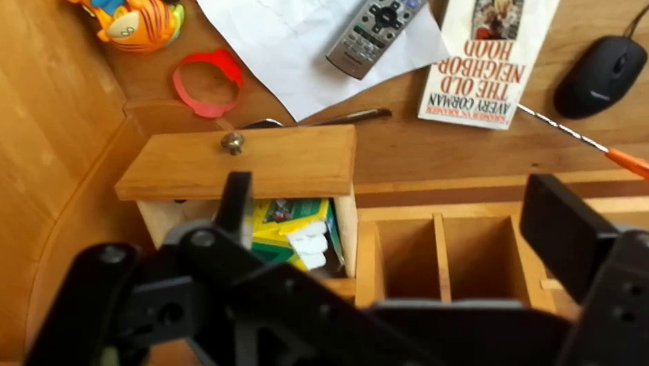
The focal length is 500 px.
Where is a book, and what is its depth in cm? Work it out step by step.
Position in the image: (490, 51)
Endpoints: (442, 34), (536, 61)
Apparent size = √((536 − 442)² + (61 − 34)²) = 98 px
True size ≈ 10.4 cm
Distance = focal length × true size / apparent size = 500 × 10.4 / 98 = 53.1 cm
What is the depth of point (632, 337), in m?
0.078
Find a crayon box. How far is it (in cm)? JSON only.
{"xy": [277, 230], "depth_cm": 43.0}
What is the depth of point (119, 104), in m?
0.661
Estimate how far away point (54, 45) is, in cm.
55.1
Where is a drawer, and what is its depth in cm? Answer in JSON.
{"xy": [280, 162], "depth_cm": 43.2}
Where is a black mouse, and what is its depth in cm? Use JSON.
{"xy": [603, 76], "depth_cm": 52.9}
